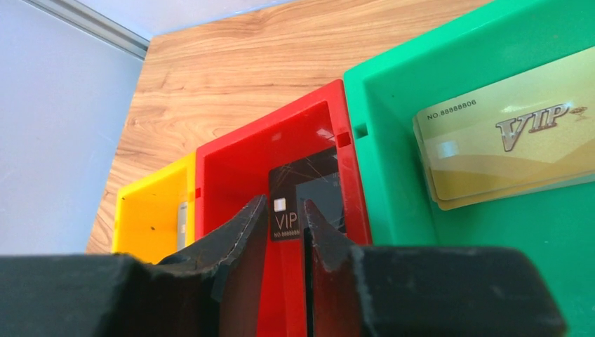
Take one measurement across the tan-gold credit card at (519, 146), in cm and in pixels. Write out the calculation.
True size: about 5.6 cm
Edges: (502, 80), (530, 189)
Size in the image = sqrt((530 - 502)^2 + (189 - 80)^2) = 113 px
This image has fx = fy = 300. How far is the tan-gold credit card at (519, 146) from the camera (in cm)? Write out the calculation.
Distance = focal length * true size / size in the image = 300 * 5.6 / 113 = 14.9 cm
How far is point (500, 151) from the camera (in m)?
0.147
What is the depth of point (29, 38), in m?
0.441
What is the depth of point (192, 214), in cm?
20.3
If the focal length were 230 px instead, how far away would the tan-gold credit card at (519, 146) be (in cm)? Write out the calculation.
Distance = focal length * true size / size in the image = 230 * 5.6 / 113 = 11.4 cm
